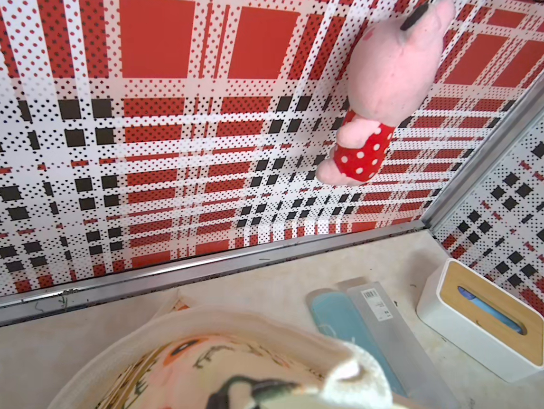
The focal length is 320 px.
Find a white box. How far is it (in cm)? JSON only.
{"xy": [508, 351], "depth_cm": 51.0}
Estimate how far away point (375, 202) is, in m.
0.696
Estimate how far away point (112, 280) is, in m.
0.534
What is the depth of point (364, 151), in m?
0.388
